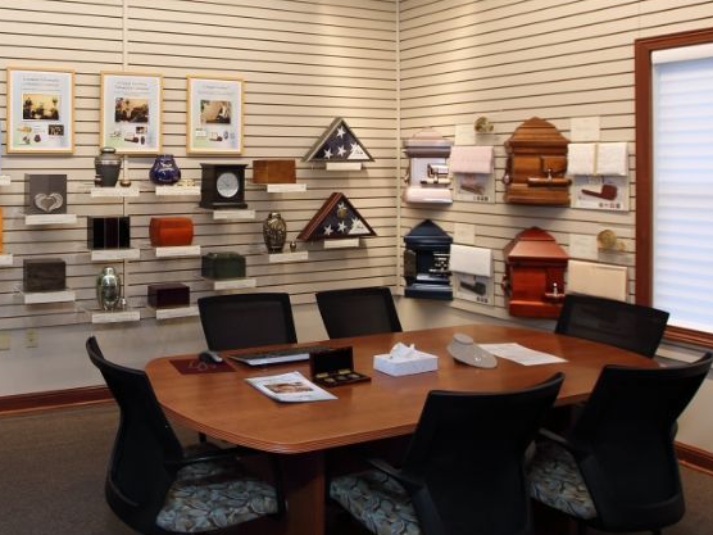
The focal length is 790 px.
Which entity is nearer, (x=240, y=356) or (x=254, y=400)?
(x=254, y=400)

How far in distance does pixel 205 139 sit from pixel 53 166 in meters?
1.11

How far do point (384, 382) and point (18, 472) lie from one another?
225 centimetres

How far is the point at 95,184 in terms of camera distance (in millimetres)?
5359

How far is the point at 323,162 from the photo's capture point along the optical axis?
6313 millimetres

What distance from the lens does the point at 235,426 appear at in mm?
2652

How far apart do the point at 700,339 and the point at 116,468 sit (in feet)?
10.6

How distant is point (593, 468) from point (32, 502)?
2.66 m

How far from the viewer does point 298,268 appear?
6372 mm

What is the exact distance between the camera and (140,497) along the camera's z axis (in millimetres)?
2695

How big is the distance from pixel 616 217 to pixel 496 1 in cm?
189

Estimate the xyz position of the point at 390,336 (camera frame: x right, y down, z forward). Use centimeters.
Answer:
(18, 37, 422)

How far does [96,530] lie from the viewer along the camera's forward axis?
11.6 ft

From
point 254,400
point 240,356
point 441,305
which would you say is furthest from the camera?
point 441,305

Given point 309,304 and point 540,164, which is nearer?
point 540,164

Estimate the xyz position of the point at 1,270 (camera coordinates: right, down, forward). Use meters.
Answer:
(-2.37, 0.02, 5.19)

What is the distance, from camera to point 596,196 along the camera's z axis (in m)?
5.00

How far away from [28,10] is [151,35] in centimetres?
84

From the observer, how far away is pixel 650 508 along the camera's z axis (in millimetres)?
2896

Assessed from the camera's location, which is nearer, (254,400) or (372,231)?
(254,400)

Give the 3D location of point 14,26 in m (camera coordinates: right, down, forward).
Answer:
(-2.25, -1.59, 5.13)

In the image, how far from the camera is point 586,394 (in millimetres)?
3195

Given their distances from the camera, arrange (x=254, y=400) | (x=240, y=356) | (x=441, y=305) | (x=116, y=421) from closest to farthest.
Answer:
(x=254, y=400)
(x=240, y=356)
(x=116, y=421)
(x=441, y=305)
